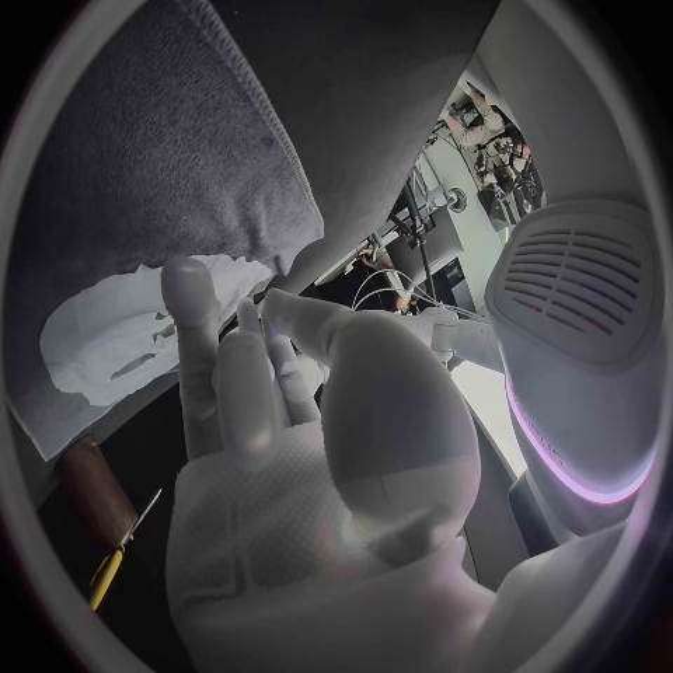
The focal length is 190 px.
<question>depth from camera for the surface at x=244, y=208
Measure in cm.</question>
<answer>approximately 11.0 cm</answer>
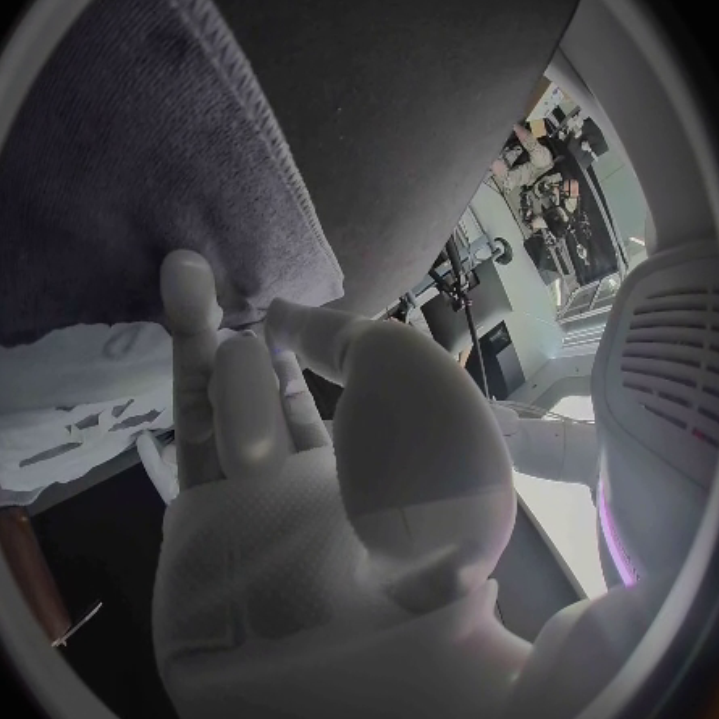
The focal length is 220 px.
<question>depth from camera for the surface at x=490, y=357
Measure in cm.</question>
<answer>approximately 213.1 cm</answer>
